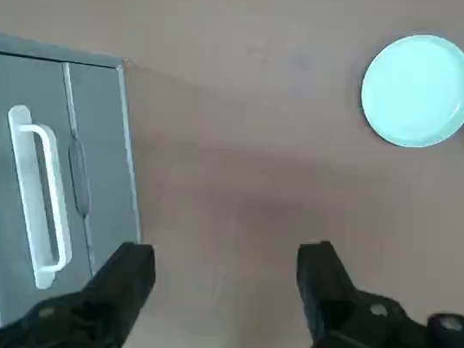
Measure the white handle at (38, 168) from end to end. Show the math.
Physical size ≈ 18.5 cm
Endpoints: (29, 110), (55, 272)
Apparent size = √((55 − 29)² + (272 − 110)²) = 164 px
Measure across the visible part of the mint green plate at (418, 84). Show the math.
Physical size ≈ 18.4 cm
Endpoints: (418, 35), (418, 146)
Apparent size = 146 − 35 = 111 px
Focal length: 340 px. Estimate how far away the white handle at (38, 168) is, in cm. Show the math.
Distance from the camera = focal length × physical size ÷ apparent size = 340 × 18.5 ÷ 164 = 38.4 cm
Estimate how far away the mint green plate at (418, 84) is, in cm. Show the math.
Distance from the camera = focal length × physical size ÷ apparent size = 340 × 18.4 ÷ 111 = 56.4 cm
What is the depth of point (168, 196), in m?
0.626
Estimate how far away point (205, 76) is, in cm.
58.7
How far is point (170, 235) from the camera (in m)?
0.637
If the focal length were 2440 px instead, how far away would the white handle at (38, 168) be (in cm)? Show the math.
Distance from the camera = focal length × physical size ÷ apparent size = 2440 × 18.5 ÷ 164 = 275.2 cm
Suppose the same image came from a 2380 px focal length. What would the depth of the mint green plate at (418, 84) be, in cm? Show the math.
Distance from the camera = focal length × physical size ÷ apparent size = 2380 × 18.4 ÷ 111 = 394.5 cm
